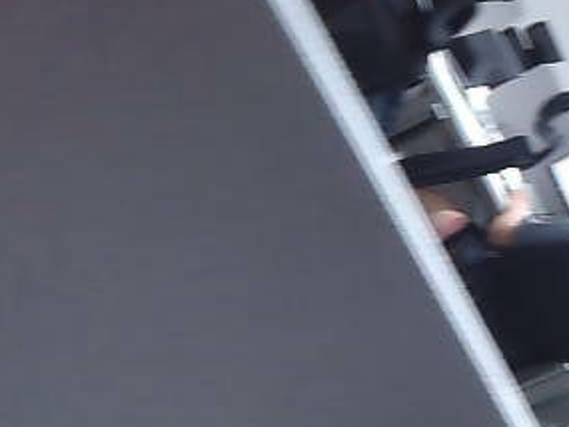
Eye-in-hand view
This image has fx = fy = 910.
### What's the depth to the spot at (x=538, y=274)?
Options: 10.57 metres | 6.83 metres | 4.41 metres | 2.85 metres
2.85 metres

### farther from camera: the spot at (x=550, y=300) or the grey partition panel at (x=206, y=274)?
Options: the grey partition panel at (x=206, y=274) | the spot at (x=550, y=300)
the spot at (x=550, y=300)

### what is distance of the spot at (x=400, y=210) to the camera
Options: 0.43 metres | 0.21 metres | 0.30 metres | 0.15 metres
0.30 metres

### distance from camera to the spot at (x=298, y=166)?
Options: 0.29 metres | 0.15 metres | 0.41 metres | 0.21 metres
0.29 metres

### Can you tell how far the spot at (x=526, y=256) is from the camera?
Options: 2.88 metres | 5.10 metres
2.88 metres

### Give me the range from the camera to the spot at (x=506, y=292).
Options: 2.91 metres | 0.72 metres | 1.44 metres
2.91 metres

### How far is the grey partition panel at (x=206, y=274) located from the spot at (x=298, y=166)?
Options: 0.03 metres | 0.08 metres | 0.05 metres
0.05 metres

